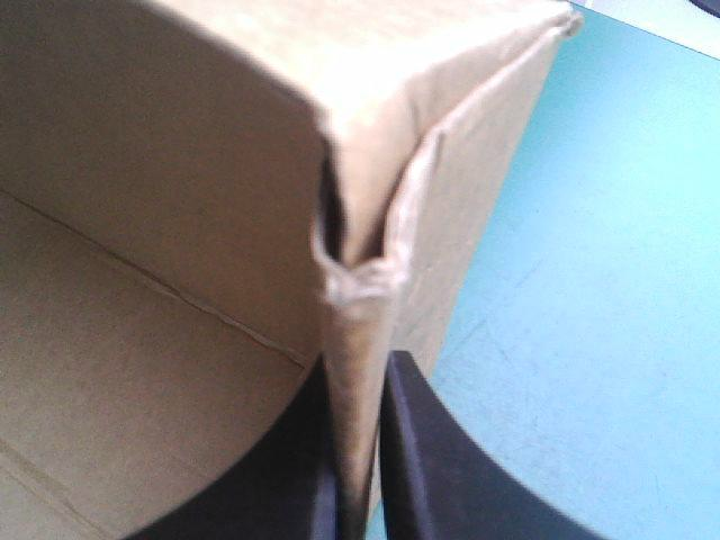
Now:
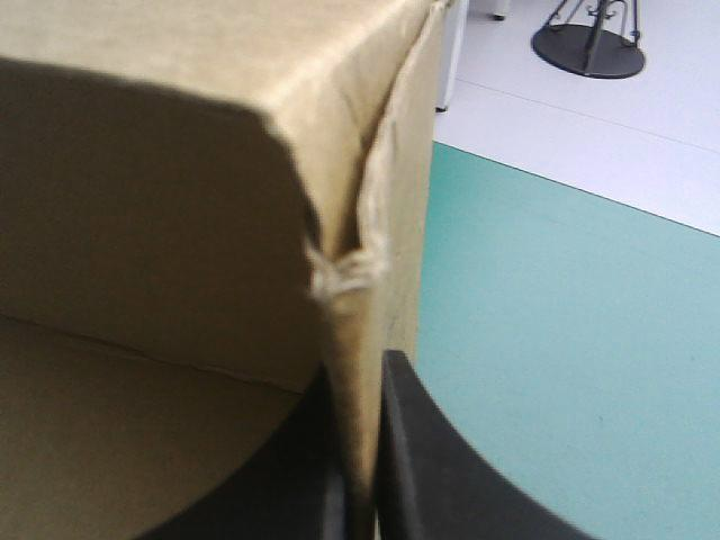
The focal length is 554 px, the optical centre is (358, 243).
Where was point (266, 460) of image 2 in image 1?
on the gripper
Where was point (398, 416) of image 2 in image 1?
on the gripper
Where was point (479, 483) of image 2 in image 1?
on the gripper
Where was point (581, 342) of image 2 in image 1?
out of view
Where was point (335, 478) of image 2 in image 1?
on the gripper
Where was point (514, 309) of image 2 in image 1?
out of view
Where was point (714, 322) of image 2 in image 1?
out of view
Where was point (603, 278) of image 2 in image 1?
out of view
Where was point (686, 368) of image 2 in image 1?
out of view
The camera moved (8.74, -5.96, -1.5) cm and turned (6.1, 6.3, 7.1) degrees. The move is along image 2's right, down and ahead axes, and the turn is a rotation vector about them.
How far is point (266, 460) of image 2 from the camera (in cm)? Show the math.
Same point in image 1: it moves with the camera, so can't triangulate
Depth by eye ≈ 7.7 cm
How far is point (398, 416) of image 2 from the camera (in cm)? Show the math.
Same point in image 1: it moves with the camera, so can't triangulate
Depth by eye ≈ 9.0 cm
